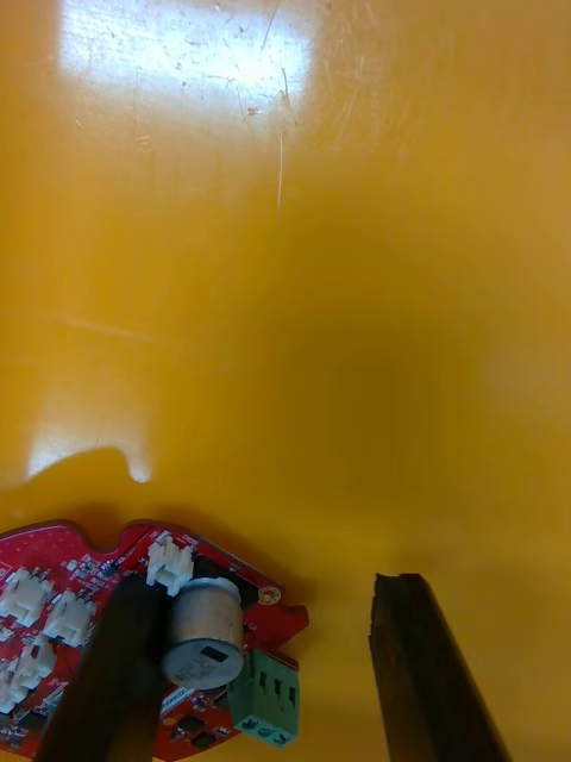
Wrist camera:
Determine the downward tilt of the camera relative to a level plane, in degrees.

~70°

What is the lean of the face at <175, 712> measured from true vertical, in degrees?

~79°

